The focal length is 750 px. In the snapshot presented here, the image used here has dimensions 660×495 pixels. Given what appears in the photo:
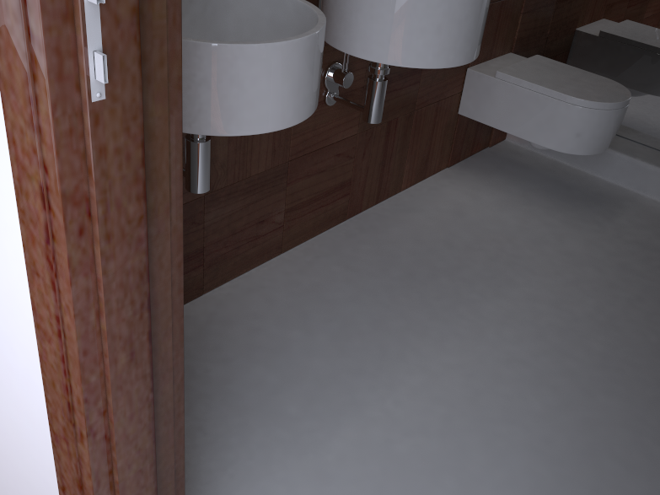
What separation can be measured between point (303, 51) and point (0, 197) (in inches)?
24.1

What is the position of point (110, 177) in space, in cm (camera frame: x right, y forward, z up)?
(-22, 75, 7)

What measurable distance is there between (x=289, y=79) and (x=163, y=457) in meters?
0.68

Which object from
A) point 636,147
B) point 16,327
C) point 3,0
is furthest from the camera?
point 636,147

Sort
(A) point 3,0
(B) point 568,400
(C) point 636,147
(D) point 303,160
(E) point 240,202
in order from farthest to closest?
(C) point 636,147
(D) point 303,160
(E) point 240,202
(B) point 568,400
(A) point 3,0

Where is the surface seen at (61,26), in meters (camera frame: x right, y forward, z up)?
(-0.23, 0.65, 0.19)

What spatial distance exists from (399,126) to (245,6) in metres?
1.02

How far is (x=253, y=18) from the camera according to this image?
1.61 m

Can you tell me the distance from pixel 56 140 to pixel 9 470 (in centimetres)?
85

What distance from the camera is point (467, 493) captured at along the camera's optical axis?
1598 millimetres

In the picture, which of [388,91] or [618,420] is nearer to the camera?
[618,420]

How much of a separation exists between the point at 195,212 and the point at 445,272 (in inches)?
32.4

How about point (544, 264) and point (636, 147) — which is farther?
point (636, 147)

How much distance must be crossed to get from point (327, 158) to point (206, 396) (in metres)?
0.85

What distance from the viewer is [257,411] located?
1744 mm

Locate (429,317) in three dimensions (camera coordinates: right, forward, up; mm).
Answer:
(283, 2115, -199)

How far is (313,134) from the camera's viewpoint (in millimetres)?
2170

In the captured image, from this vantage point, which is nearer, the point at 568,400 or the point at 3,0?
the point at 3,0

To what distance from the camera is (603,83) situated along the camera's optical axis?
265 centimetres

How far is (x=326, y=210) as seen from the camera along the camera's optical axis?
240 cm

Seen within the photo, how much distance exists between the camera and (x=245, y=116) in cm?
133

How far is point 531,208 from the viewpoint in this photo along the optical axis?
2734mm

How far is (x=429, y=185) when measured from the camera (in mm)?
2802
